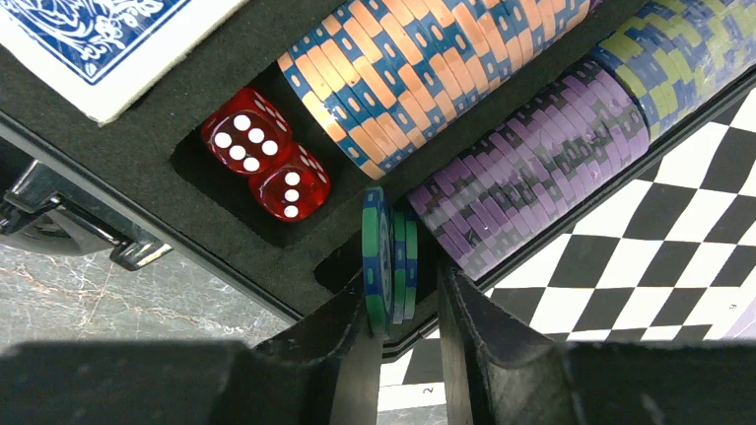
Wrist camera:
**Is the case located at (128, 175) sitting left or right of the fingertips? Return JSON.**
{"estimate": "left"}

